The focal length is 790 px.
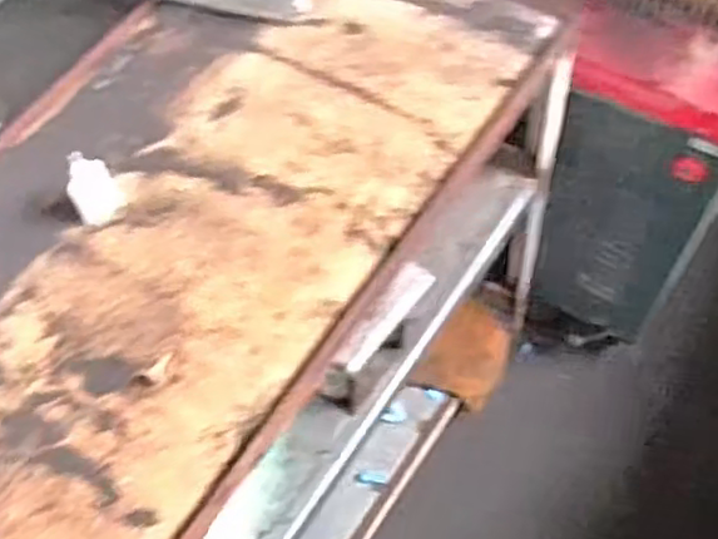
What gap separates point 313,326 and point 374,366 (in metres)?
0.259

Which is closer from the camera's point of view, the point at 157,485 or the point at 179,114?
the point at 157,485

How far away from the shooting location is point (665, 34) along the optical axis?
108.9 centimetres

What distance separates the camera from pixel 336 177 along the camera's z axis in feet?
3.065

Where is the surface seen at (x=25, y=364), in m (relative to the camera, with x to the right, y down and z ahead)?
(-0.351, 0.100, 0.808)

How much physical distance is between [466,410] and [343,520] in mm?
327

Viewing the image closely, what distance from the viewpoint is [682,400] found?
5.614 feet

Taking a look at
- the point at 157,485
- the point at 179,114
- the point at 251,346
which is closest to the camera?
the point at 157,485

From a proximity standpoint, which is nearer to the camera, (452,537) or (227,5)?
(227,5)

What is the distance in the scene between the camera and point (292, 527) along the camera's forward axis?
98.7cm

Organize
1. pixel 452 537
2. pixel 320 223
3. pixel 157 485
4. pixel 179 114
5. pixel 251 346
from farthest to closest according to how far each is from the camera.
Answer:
pixel 452 537, pixel 179 114, pixel 320 223, pixel 251 346, pixel 157 485

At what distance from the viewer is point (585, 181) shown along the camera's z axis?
4.768ft

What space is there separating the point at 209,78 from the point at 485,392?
2.747 feet

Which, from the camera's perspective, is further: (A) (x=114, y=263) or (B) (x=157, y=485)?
(A) (x=114, y=263)

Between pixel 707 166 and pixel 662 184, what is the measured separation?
236 mm

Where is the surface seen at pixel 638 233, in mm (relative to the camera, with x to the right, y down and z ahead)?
(500, -61, 1473)

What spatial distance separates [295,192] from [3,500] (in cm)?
45.1

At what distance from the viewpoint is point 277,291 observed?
84.7 cm

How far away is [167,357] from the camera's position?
80.3cm

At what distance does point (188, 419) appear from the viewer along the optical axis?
766mm

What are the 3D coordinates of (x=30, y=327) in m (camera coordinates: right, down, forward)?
(-0.354, 0.063, 0.832)

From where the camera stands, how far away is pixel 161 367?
31.41 inches

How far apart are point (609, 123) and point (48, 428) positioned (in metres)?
1.039
